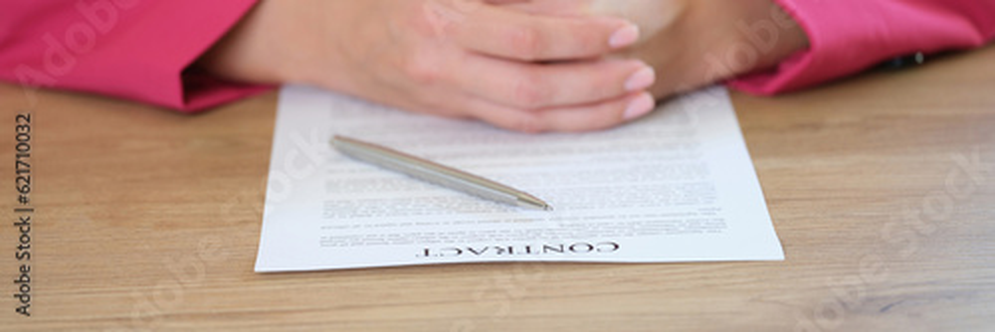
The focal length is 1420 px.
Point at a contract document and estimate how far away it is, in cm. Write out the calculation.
Position in the image: (574, 173)
Endpoints: (267, 189), (761, 193)
Apparent size = sqrt((761 - 267)**2 + (193 - 189)**2) = 494 px
Physical size ~ 21.0 cm
Distance from the camera = focal length * physical size / apparent size = 1420 * 21.0 / 494 = 60.4 cm
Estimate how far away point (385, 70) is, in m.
0.675
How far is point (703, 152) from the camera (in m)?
0.631
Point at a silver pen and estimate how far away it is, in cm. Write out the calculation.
Position in the image: (436, 173)
Endpoints: (333, 142), (552, 207)
Apparent size = sqrt((552 - 333)**2 + (207 - 142)**2) = 228 px
Physical size ~ 9.9 cm
Distance from the camera = focal length * physical size / apparent size = 1420 * 9.9 / 228 = 61.7 cm
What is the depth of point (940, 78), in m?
0.680
